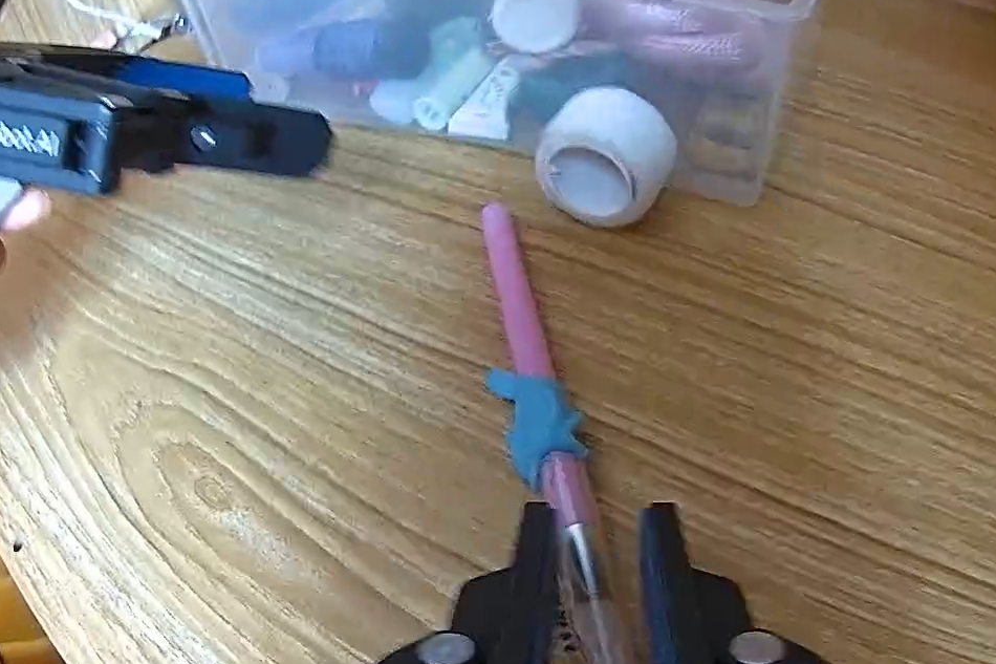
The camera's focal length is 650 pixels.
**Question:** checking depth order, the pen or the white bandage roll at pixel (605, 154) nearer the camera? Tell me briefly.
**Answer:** Closer: the pen

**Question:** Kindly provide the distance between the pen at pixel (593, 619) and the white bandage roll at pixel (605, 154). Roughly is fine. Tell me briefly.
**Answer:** That's roughly 12 cm.

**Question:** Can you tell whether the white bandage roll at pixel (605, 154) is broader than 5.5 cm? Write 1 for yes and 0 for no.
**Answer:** 0

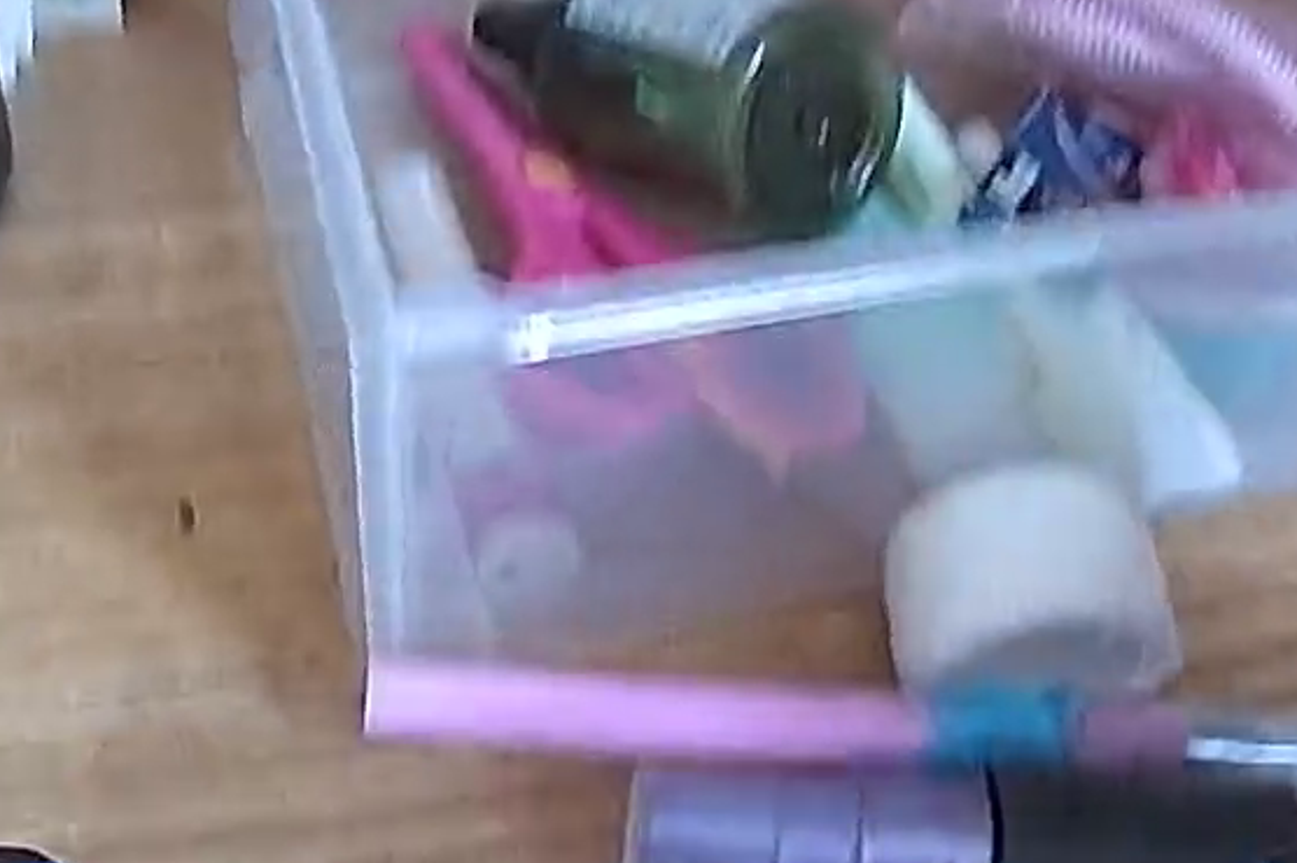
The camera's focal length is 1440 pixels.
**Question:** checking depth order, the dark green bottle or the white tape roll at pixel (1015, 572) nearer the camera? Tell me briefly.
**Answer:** Closer: the white tape roll

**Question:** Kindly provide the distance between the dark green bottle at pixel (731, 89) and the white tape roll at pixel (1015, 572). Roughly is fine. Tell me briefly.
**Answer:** That's roughly 9 cm.

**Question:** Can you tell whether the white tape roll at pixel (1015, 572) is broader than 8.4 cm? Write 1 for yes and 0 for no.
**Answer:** 0

